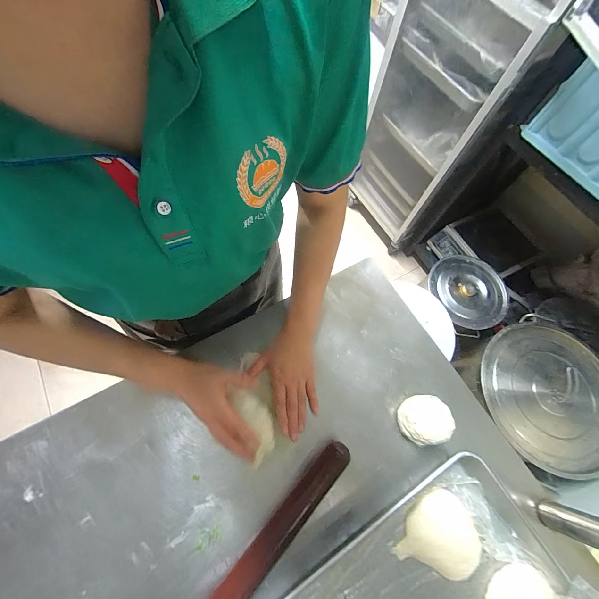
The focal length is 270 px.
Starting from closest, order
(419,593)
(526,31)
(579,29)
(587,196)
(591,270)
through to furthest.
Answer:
(419,593) → (579,29) → (526,31) → (587,196) → (591,270)

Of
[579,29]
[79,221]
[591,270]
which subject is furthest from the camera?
[591,270]

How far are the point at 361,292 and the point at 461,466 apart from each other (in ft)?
1.093

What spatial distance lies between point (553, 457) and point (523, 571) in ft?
2.039

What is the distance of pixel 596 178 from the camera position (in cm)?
74.9

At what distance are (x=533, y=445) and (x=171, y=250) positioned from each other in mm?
1141

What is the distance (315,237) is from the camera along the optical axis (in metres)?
0.398

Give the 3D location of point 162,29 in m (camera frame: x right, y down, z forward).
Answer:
(-0.068, -0.134, 0.133)

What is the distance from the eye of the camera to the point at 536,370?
919 mm

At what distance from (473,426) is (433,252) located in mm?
1145

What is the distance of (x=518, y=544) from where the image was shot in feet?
1.295

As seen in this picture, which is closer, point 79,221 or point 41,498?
point 79,221

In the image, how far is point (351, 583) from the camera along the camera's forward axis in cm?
37.5

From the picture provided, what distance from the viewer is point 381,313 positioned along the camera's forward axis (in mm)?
535

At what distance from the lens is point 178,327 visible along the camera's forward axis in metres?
0.404

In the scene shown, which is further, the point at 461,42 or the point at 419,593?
the point at 461,42

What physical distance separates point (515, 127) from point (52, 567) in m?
1.464

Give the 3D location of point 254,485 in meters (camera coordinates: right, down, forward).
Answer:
(-0.069, 0.286, 0.415)

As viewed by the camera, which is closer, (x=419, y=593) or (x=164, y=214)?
(x=164, y=214)

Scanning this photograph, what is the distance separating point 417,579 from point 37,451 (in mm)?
599

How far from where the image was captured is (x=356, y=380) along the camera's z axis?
48.0cm

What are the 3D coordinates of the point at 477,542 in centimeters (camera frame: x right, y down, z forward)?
(25.8, 35.3, 39.0)

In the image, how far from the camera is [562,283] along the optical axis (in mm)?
1328
